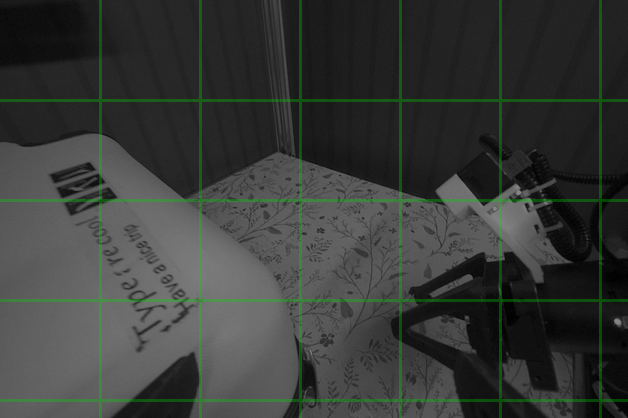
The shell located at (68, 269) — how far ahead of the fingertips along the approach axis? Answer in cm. 5.3
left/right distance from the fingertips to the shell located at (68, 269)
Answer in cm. left by 13.3
